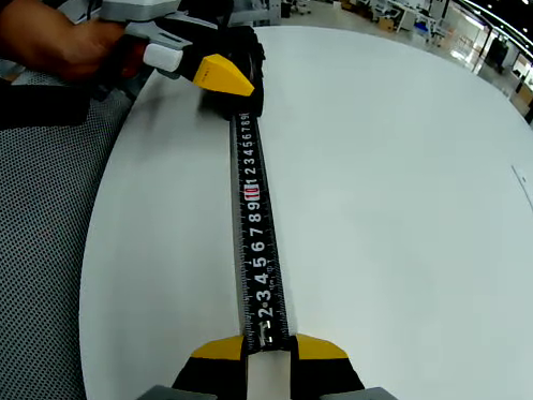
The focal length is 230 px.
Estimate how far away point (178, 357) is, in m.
0.120
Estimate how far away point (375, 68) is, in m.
0.265
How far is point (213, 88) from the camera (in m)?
0.169
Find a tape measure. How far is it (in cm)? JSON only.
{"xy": [265, 325], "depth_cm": 10.8}
